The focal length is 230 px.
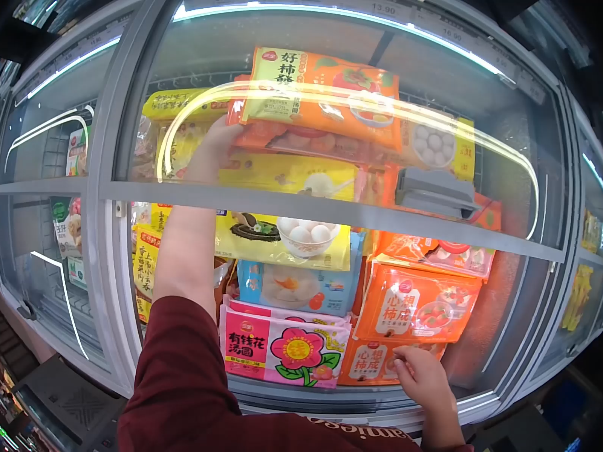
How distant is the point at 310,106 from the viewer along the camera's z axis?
1.108 ft

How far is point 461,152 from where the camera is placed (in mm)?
386

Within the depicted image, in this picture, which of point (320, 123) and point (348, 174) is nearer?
point (320, 123)

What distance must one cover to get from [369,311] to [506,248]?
274mm

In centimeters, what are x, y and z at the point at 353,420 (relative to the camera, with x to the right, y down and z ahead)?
(7.8, 27.1, 23.6)

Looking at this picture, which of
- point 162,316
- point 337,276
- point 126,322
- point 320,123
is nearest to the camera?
point 162,316

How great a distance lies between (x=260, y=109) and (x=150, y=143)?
1.081ft

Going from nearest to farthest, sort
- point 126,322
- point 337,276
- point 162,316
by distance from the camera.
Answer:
point 162,316 < point 126,322 < point 337,276

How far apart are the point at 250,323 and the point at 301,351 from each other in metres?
0.12

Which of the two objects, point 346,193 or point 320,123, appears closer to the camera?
point 320,123

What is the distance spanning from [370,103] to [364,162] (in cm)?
11.1

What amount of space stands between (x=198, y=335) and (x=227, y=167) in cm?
31.1

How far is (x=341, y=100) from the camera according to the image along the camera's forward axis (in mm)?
342

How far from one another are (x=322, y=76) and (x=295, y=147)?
5.43 inches

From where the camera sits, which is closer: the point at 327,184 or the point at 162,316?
the point at 162,316

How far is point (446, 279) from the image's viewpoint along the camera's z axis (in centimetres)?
38.0

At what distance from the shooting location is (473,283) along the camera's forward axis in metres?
0.37

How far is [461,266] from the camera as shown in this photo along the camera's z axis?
0.35m

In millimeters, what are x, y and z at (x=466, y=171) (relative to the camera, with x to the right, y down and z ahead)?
(348, -117, 392)

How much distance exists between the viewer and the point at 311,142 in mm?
386

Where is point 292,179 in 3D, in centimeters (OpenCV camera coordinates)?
(-1.5, -8.1, 40.4)

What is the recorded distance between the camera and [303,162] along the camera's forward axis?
1.336 ft

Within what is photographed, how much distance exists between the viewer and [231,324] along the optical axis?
0.43m
